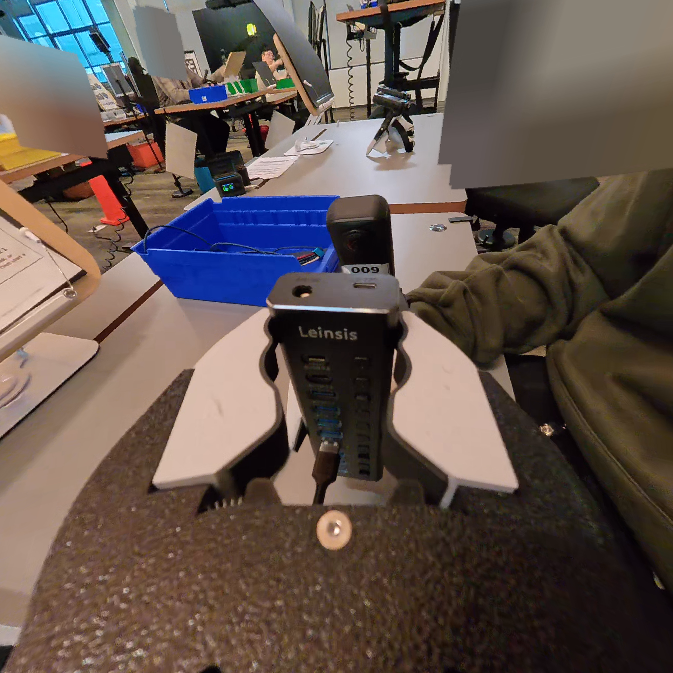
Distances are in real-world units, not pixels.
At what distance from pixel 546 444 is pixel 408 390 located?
0.113ft

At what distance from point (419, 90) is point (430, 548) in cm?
379.7

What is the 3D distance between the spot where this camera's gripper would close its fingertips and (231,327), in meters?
0.335

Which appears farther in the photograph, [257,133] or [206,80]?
[257,133]

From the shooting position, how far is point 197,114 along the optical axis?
9.255 feet

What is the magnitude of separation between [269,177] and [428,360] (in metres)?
1.032

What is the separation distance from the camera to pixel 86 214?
320.1 cm

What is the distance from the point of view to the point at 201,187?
323.9cm

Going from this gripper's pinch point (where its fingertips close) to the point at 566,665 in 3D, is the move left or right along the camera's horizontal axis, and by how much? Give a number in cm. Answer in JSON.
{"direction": "right", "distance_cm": 3.0}

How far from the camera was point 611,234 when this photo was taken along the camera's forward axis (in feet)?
0.890

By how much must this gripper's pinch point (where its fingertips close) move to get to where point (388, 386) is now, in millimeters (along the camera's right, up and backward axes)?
(25, -34, 8)

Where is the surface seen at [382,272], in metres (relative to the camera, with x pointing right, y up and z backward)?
(0.039, 0.054, -0.239)

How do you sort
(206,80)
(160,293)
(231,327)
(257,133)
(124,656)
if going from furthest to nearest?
(257,133) > (206,80) > (160,293) > (231,327) > (124,656)

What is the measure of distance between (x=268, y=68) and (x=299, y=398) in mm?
5282

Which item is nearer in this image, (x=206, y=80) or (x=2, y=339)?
(x=2, y=339)

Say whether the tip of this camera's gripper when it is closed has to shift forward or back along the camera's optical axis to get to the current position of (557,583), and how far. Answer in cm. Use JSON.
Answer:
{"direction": "back", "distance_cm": 9.8}

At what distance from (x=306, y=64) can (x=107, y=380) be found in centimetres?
119.8

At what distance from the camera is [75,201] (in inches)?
144.32

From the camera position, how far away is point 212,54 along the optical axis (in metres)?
4.977

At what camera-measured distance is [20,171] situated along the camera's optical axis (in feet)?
4.125

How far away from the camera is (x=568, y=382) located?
27.8 centimetres

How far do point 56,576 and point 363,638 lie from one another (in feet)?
0.167

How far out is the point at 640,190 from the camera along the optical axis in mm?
242

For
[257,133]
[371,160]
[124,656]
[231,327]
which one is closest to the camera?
[124,656]

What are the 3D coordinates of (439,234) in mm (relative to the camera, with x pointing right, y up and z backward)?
(206, 205, -568)

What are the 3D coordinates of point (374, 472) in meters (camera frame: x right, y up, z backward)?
(0.024, -0.088, -0.183)

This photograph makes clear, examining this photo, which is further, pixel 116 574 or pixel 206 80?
pixel 206 80
